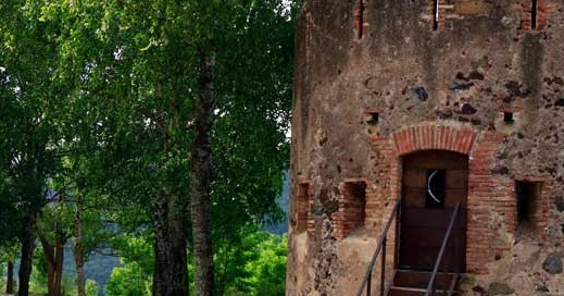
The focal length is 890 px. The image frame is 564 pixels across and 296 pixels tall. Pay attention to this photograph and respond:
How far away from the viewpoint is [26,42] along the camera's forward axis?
26.0 m

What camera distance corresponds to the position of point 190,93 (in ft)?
66.3

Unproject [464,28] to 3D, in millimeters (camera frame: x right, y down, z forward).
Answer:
(2717, -1772, 13173)

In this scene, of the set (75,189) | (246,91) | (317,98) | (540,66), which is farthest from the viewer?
(75,189)

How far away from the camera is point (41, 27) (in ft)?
91.2

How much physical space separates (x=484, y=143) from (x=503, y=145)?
0.93 ft

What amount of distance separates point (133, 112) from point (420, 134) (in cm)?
1222

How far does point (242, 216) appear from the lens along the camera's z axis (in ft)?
83.2

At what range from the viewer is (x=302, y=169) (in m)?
15.6

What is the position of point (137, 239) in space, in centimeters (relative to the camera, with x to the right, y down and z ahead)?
(-708, 451, 4398)

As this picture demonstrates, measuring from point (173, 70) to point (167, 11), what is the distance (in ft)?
5.63

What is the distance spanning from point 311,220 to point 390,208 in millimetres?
1872

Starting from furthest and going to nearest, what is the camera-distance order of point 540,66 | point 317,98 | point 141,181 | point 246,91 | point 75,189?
point 75,189 → point 141,181 → point 246,91 → point 317,98 → point 540,66

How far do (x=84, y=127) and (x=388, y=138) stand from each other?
13.1 metres

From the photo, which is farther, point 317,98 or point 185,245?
point 185,245

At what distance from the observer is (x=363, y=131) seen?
14040 millimetres

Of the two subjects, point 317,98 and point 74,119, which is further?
point 74,119

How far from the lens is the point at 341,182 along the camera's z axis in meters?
14.4

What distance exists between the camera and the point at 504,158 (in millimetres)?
12784

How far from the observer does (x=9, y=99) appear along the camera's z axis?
91.7 ft

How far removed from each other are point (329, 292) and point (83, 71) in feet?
34.0

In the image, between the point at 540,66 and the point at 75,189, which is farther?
the point at 75,189

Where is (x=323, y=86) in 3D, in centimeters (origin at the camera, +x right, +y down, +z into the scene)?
(70, -103, 1497)
